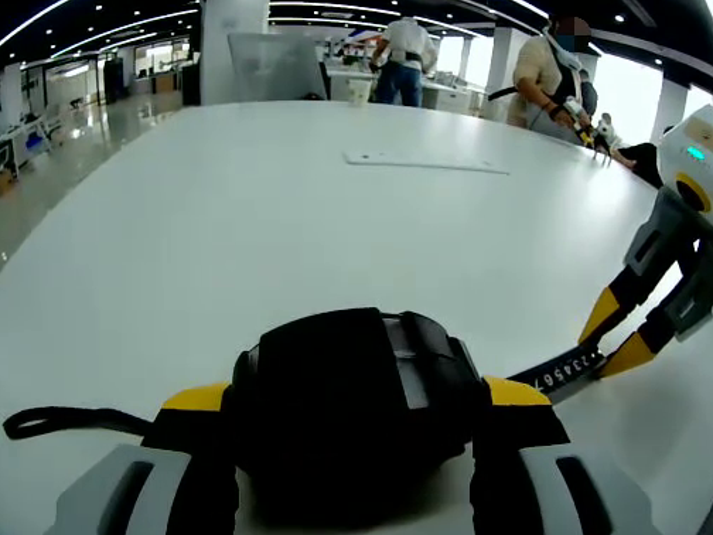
point x=169, y=336 distance to camera	162 mm
Distance (point x=563, y=68, point x=169, y=336)	1663 mm
camera range to point x=280, y=54	953 mm
point x=470, y=244 depth from viewpoint	280 mm
straight-line distance point x=525, y=72 to point x=352, y=268	1446 mm
measured depth of point x=184, y=197	299 mm
